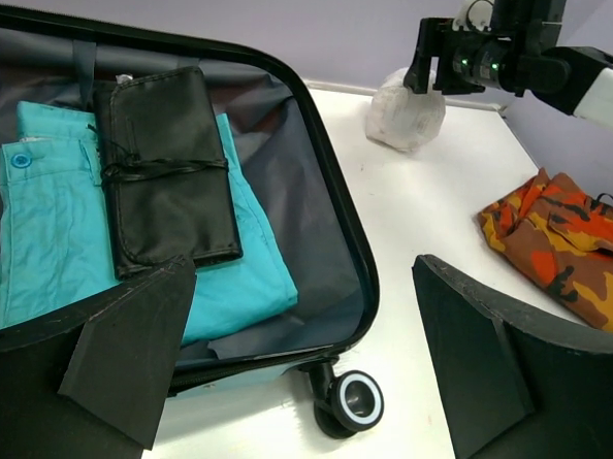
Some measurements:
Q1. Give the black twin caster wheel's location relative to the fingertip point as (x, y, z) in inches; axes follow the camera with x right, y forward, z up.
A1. (1.4, 9.2, -6.1)

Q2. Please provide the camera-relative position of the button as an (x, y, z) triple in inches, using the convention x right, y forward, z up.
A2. (-11.4, 15.3, 2.2)

